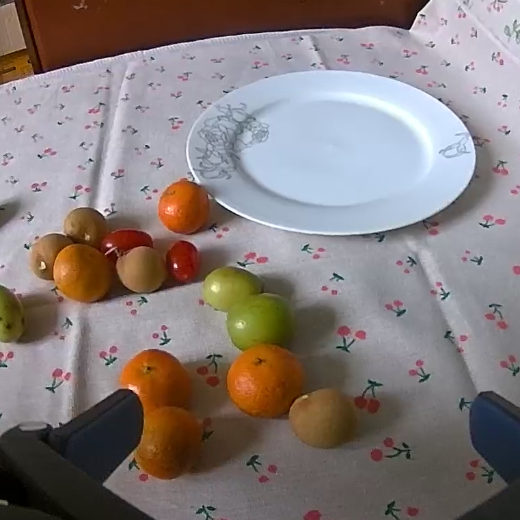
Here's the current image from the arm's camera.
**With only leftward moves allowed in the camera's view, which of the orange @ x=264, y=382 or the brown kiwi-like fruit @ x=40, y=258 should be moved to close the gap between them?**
The orange

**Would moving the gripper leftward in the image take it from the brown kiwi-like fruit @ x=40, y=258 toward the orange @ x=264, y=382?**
No

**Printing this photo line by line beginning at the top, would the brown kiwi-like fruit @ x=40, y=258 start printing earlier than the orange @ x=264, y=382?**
Yes

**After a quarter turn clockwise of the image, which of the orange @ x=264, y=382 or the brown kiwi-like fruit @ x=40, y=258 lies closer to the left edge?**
The orange

